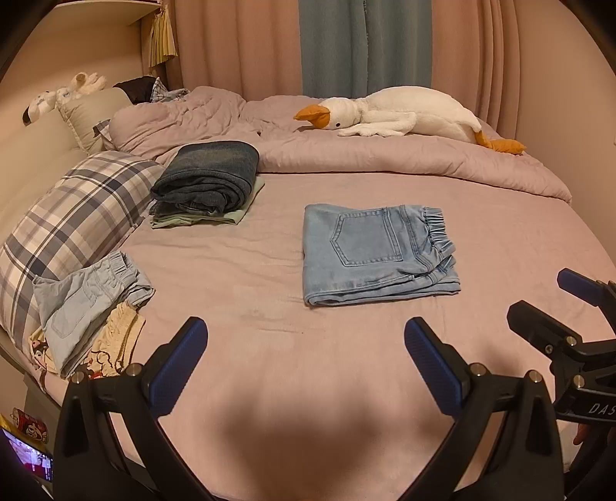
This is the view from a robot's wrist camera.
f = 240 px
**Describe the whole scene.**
A bed with pink bedding stands in front of pink and blue-grey curtains, with a large white bird plush lying on the bunched-up blanket. Folded denim lies in the middle of the bed, with more clothes and a plaid pillow on the left. Dark gripper parts with blue pads reach in from the bottom and right edges.

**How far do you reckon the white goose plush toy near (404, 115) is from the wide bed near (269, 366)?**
about 779 millimetres

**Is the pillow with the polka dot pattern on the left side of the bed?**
The pillow on the left has a plaid pattern, not polka dots.

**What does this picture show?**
It shows folded jeans and other clothes on a pink bed, with robot gripper jaws in the foreground.

